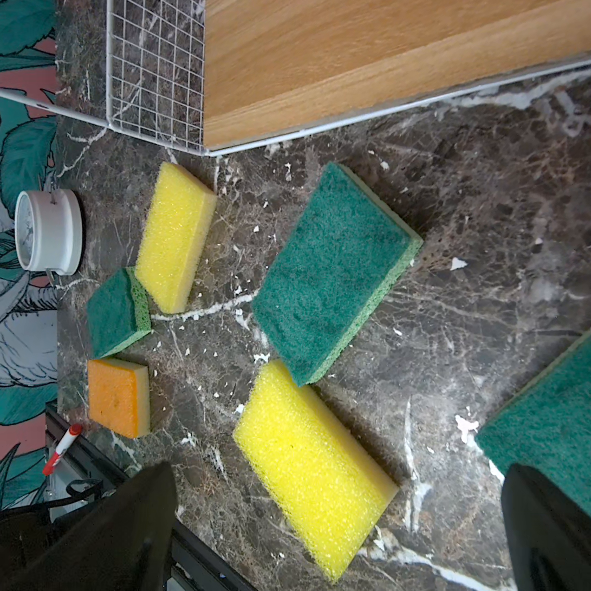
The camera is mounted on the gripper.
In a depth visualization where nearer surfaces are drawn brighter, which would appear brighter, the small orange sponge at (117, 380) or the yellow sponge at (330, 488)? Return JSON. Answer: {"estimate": "the yellow sponge"}
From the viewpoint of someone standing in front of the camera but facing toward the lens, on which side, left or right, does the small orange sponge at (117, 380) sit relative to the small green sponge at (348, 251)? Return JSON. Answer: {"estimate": "right"}
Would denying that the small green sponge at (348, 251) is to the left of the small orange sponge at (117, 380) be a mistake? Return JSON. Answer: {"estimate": "no"}
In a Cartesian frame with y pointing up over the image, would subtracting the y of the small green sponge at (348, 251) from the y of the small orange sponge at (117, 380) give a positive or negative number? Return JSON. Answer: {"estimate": "negative"}
